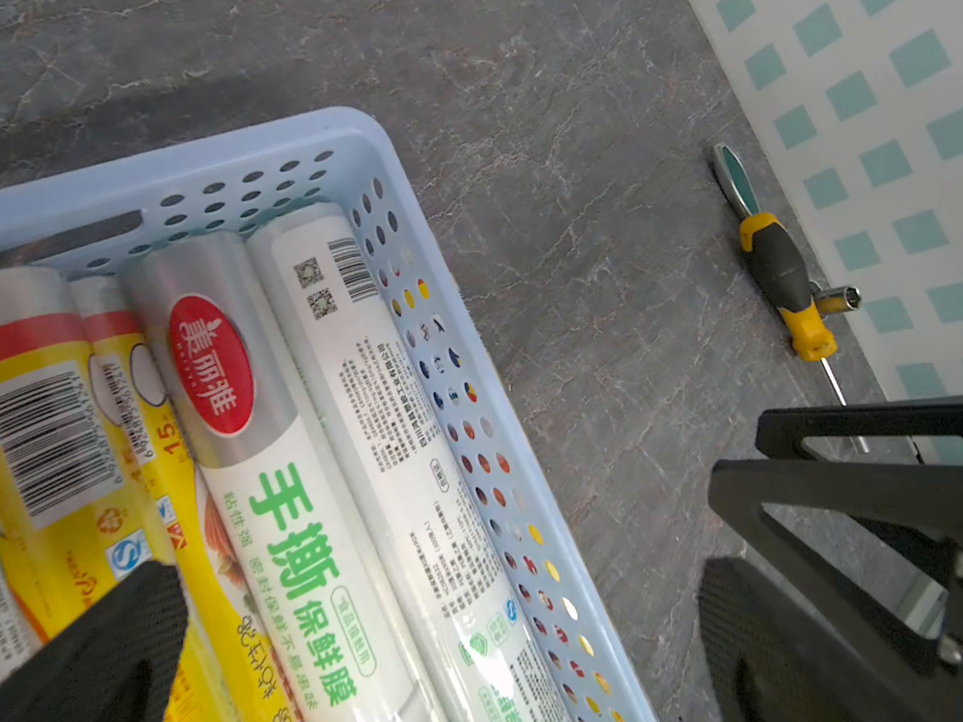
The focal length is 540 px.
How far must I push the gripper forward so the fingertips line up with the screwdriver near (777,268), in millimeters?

295 mm

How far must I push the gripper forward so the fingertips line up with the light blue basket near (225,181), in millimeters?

125 mm

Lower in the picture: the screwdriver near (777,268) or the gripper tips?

the gripper tips

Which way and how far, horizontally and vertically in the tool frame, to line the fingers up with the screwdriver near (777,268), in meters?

right by 0.252 m / down by 0.076 m

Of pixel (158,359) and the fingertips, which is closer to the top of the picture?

pixel (158,359)

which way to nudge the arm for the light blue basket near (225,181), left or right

left

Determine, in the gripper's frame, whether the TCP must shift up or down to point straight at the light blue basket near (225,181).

up

